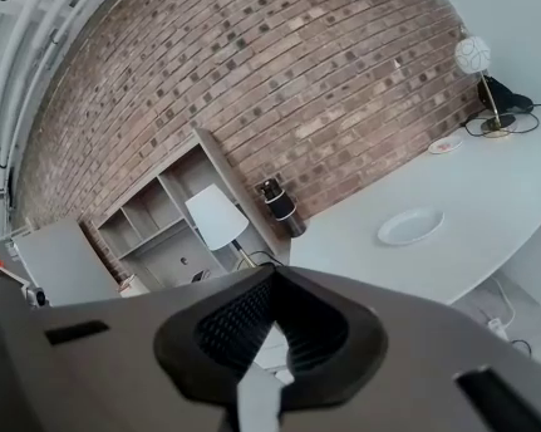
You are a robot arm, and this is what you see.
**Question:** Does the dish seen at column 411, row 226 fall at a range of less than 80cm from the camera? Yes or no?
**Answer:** Yes.

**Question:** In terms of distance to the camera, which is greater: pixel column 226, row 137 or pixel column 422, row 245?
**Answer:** Pixel column 226, row 137.

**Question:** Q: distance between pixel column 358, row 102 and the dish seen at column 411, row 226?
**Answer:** 52.3cm.

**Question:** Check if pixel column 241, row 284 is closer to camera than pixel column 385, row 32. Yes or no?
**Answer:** Yes.

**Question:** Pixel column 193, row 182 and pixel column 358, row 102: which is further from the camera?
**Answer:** Pixel column 193, row 182.

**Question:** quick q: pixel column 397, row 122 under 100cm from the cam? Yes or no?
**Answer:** Yes.

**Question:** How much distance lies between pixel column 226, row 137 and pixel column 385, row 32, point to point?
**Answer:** 84.1cm.

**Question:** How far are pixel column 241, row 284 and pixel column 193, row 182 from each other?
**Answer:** 85.0cm.

